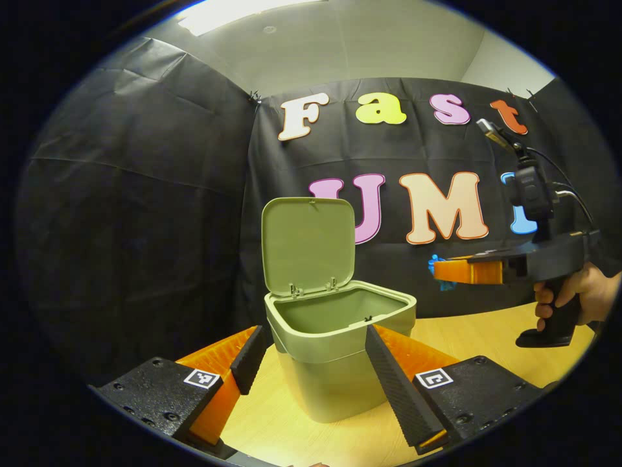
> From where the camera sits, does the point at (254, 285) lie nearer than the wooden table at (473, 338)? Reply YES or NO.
NO
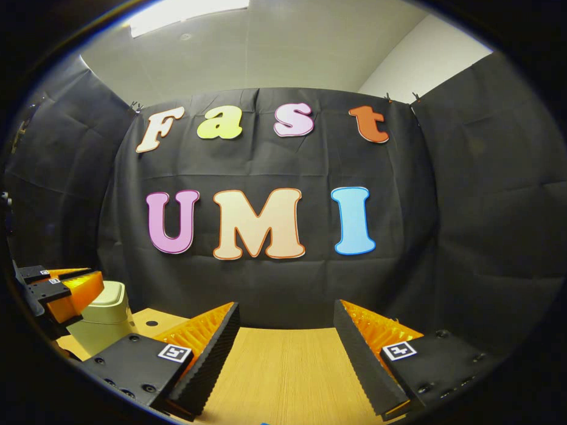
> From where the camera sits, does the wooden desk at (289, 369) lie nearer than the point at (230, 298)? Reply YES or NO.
YES
